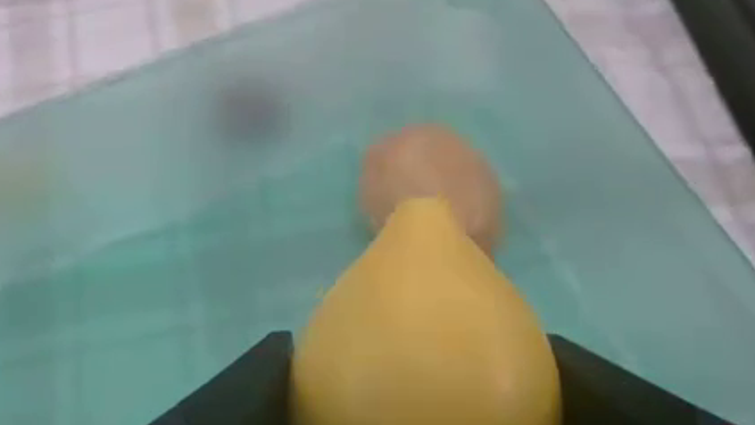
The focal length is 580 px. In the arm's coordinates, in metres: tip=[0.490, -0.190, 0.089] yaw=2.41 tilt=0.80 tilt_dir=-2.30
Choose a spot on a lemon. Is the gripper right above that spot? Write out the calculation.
Lemon: at (423, 375)
Spot straight below the gripper: (405, 368)
Gap right in the image ~ 0.000 m
Gap up in the image ~ -0.008 m
Image right, in the arm's axes = (cos(yaw), sin(yaw)) = (cos(2.41), sin(2.41)) = (-0.744, 0.668)
Image up, in the arm's axes = (-sin(yaw), cos(yaw)) = (-0.668, -0.744)
Move = gap right * image right + gap up * image up = 0.000 * (-0.744, 0.668) + (-0.008) * (-0.668, -0.744) = (0.005, 0.006) m
Target = tip + move = (0.490, -0.190) + (0.005, 0.006) = (0.495, -0.184) m
Distance to move = sqrt(0.005**2 + 0.006**2) = 0.008 m
Lined up (within 0.02 m)? 0.008 < 0.02, so yes
